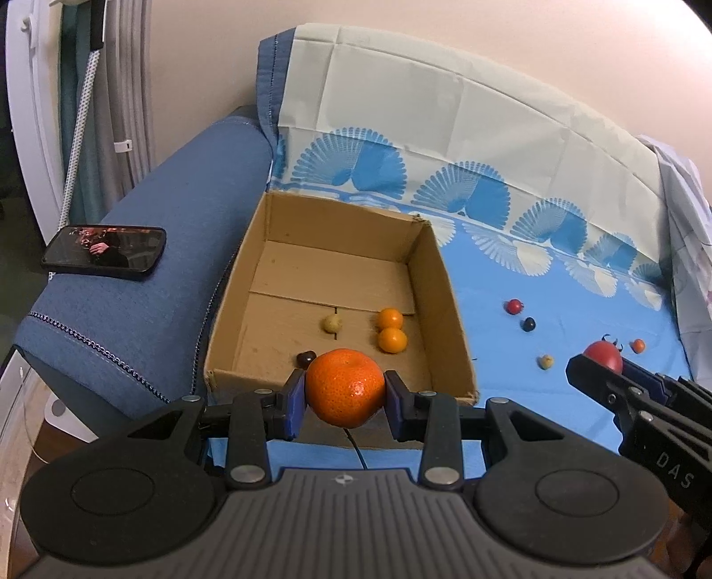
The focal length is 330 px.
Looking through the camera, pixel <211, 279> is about 42.3 centimetres away.
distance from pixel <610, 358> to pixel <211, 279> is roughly 44.1 centimetres
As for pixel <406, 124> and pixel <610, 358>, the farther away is pixel <406, 124>.
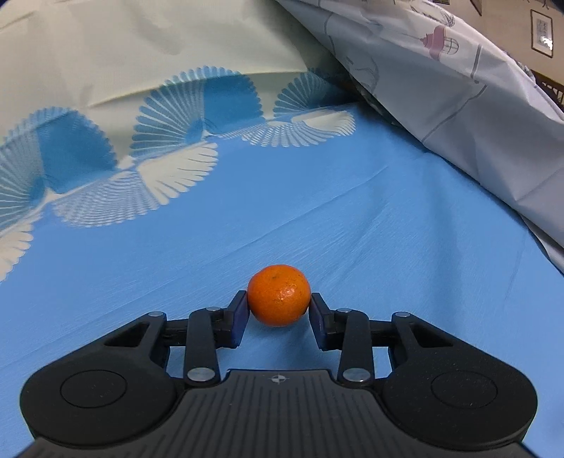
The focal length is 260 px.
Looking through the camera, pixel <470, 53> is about 23.6 centimetres away.
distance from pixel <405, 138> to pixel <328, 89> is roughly 23.3 centimetres
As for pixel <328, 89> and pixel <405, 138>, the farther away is pixel <328, 89>.
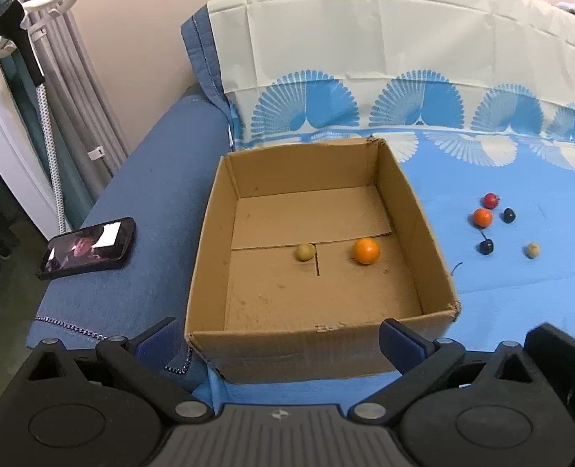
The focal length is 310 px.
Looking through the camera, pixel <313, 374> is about 34.4 centimetres away.
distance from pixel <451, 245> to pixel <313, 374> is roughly 32.2 centimetres
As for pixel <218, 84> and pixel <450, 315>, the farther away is pixel <218, 84>.
